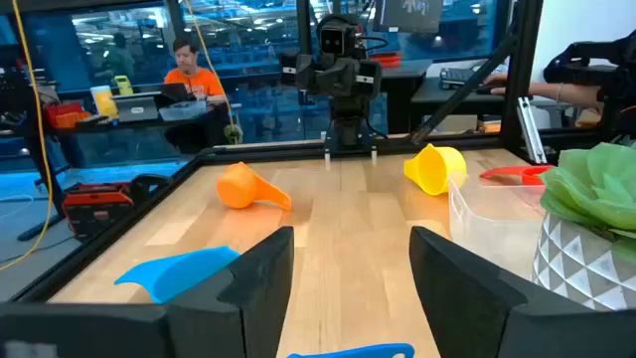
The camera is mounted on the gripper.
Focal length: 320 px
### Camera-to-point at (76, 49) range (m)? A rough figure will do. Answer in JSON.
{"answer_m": 3.3}

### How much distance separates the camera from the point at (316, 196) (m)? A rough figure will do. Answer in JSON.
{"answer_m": 0.6}

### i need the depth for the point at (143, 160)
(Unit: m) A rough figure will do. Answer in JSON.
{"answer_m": 3.5}

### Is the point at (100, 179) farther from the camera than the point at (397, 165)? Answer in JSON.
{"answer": true}

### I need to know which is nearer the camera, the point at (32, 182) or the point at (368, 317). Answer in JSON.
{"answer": "point at (368, 317)"}

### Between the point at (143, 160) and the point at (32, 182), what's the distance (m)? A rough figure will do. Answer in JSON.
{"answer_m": 1.1}

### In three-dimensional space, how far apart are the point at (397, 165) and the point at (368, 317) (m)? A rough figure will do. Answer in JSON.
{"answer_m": 0.4}

